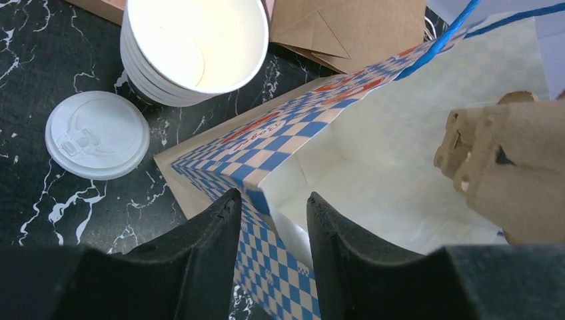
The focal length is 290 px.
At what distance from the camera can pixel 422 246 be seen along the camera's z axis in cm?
27.4

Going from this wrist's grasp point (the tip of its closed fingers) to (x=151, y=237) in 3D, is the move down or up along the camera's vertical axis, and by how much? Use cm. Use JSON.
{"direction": "down", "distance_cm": 7.2}

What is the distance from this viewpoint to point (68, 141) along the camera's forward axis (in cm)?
26.6

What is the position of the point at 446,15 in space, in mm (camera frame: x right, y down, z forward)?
(381, -332, 640)

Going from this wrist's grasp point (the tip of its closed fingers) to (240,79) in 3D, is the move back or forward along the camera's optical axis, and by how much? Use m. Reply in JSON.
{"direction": "forward", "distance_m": 0.046}

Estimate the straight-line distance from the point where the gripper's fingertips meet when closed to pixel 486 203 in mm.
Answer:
116

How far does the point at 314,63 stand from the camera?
46.4 cm

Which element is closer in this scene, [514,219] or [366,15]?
[514,219]

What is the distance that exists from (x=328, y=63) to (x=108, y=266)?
1.425ft

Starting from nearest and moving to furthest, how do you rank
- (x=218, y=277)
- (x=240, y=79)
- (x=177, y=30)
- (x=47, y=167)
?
(x=218, y=277) < (x=240, y=79) < (x=177, y=30) < (x=47, y=167)

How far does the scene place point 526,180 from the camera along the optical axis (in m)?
0.142

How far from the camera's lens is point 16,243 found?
0.924 feet

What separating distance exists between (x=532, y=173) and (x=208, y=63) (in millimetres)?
252

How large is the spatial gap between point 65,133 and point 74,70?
0.081 metres

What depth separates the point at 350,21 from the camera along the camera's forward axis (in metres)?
0.447

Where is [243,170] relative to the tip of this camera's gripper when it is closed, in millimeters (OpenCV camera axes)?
(-16, -14, 3)

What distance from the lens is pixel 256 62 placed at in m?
0.198

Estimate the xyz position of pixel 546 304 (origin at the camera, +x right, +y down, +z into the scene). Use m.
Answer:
(0.028, 0.015, 0.029)

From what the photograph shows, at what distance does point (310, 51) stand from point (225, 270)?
363 mm

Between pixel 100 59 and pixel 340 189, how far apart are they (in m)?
0.327

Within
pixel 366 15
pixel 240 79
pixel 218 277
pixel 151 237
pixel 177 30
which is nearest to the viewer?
pixel 218 277

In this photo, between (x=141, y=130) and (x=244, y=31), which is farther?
(x=141, y=130)

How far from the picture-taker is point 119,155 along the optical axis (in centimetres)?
28.7

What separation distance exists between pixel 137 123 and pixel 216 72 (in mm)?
108

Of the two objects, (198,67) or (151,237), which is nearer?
(198,67)

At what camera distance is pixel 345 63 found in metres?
0.442

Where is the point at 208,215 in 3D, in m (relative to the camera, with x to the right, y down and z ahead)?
(-0.025, 0.019, 0.105)
